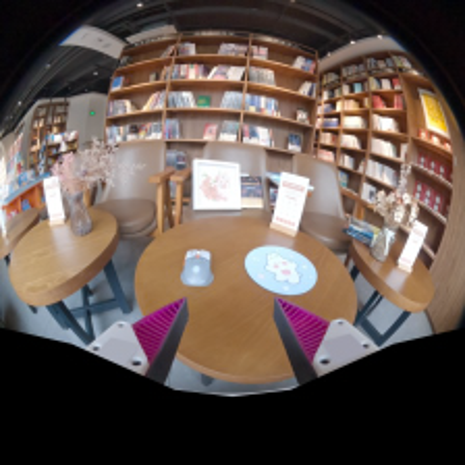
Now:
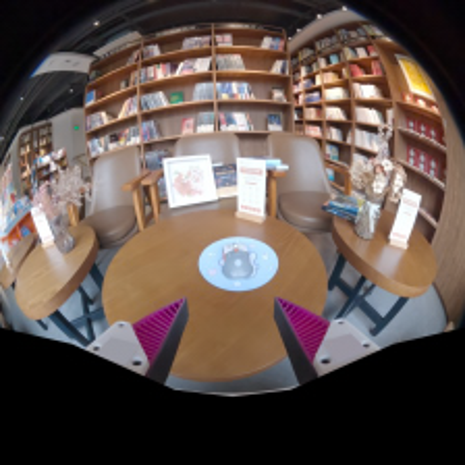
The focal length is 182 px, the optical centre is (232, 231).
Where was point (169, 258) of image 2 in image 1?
[212, 258]
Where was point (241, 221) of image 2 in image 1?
[275, 232]
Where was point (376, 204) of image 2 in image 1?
[392, 231]
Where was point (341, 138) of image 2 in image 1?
[353, 166]
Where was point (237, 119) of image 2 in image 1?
[260, 133]
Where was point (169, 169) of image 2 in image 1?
[198, 170]
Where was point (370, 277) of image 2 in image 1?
[383, 291]
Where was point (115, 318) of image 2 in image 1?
hidden
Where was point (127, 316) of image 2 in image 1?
hidden
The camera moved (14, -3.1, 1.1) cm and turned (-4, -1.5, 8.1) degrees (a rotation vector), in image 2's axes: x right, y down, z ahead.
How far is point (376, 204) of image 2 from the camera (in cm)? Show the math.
In image 1: (392, 231)
Lens distortion: too large to triangulate
Depth by eye ≈ 45.2 cm
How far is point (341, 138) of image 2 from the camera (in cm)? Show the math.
In image 1: (353, 166)
Lens distortion: too large to triangulate
Depth by eye ≈ 226.9 cm
